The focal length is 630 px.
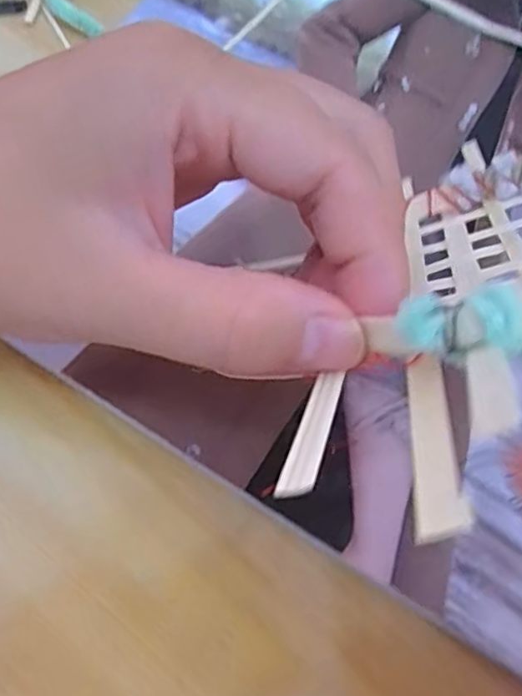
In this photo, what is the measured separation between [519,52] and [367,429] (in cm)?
17.4

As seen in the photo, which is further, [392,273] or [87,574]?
[87,574]

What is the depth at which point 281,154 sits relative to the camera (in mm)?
127

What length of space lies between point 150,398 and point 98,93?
106 mm

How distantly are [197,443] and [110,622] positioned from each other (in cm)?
6.2

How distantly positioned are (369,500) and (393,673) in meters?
0.052

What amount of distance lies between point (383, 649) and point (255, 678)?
0.041m

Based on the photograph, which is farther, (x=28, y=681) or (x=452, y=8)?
(x=452, y=8)

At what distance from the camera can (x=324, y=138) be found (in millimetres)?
125

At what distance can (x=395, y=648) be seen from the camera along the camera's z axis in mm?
192

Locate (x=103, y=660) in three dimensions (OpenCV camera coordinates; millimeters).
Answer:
(-49, 97, 187)

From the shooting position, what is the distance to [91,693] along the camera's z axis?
18.3 cm

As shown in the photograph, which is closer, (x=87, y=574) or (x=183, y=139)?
(x=183, y=139)

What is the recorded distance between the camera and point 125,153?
4.89 inches

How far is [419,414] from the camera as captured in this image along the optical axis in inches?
8.55

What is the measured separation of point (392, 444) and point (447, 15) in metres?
0.186

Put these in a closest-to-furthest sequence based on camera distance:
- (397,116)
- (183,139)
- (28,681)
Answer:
(183,139), (28,681), (397,116)

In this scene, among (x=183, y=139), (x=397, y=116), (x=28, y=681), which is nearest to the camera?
(x=183, y=139)

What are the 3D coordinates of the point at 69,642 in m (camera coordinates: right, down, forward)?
(-0.060, 0.092, 0.187)

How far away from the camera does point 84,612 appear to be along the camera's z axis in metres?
0.190

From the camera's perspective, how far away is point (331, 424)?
0.688 feet

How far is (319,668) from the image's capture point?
19.2 cm

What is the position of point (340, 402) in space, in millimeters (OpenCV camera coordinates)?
(26, 19, 211)
